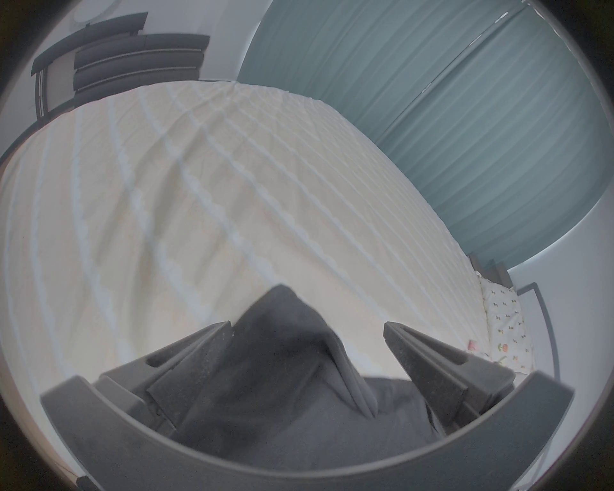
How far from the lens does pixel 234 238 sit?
0.581ft

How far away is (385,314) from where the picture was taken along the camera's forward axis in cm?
23.6

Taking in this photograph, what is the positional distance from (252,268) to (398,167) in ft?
4.592

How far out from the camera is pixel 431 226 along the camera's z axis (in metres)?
0.638

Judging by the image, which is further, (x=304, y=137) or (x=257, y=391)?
(x=304, y=137)

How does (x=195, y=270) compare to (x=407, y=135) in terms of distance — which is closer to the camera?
(x=195, y=270)

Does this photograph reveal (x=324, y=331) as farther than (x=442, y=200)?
No

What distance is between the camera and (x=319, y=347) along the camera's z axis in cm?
14.3

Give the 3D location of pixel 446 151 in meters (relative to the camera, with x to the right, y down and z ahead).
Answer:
(1.009, -0.675, 0.872)

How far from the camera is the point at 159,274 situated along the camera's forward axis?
0.394 feet

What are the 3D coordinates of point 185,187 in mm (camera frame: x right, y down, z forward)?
(-150, -72, 171)

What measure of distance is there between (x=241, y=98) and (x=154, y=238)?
1.573ft

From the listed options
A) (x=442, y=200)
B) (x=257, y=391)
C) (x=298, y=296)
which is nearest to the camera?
(x=257, y=391)

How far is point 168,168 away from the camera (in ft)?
0.541

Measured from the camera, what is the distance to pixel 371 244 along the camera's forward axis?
0.306 metres

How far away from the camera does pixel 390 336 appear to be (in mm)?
81

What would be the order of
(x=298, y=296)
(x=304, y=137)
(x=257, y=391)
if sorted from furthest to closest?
(x=304, y=137) → (x=298, y=296) → (x=257, y=391)

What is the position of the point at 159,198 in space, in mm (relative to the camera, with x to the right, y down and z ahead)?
(-166, -53, 145)

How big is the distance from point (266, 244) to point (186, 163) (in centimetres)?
16.2

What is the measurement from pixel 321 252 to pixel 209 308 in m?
0.155

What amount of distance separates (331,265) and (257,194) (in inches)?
5.66

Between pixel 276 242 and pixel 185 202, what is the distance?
4.70 inches

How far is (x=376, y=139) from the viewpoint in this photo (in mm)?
1075
